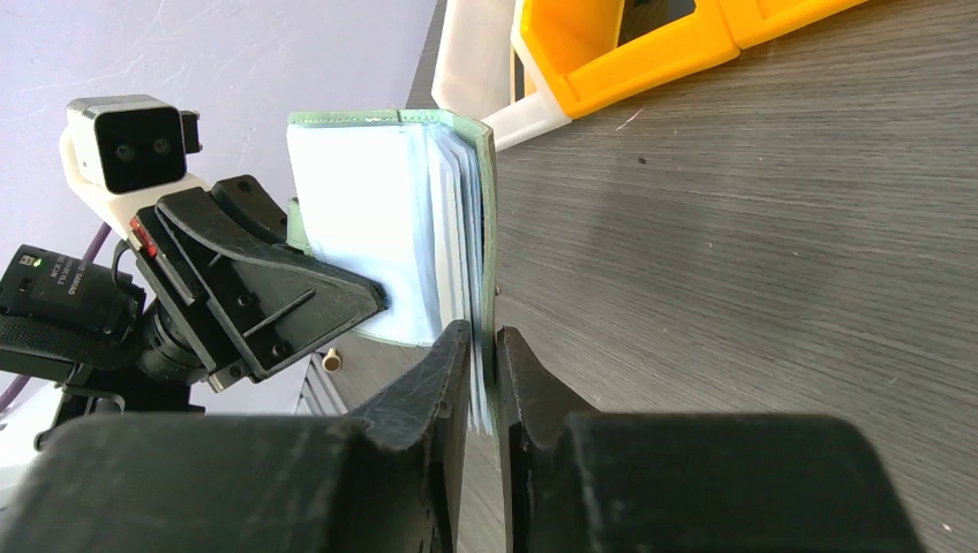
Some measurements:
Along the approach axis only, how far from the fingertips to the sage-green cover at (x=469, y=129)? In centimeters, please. 6.6 centimeters.
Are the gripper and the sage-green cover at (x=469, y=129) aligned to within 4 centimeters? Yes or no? Yes.
